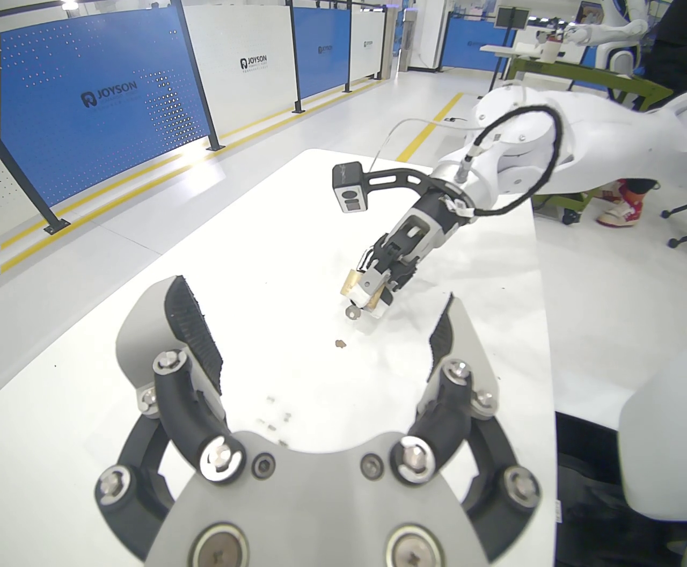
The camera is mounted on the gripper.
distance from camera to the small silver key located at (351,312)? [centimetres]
30.4cm
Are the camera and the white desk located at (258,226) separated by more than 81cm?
No
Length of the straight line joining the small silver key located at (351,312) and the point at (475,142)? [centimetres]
20.7cm
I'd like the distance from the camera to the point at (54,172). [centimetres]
148.1cm
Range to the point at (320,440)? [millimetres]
248mm
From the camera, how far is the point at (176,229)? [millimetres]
1562mm
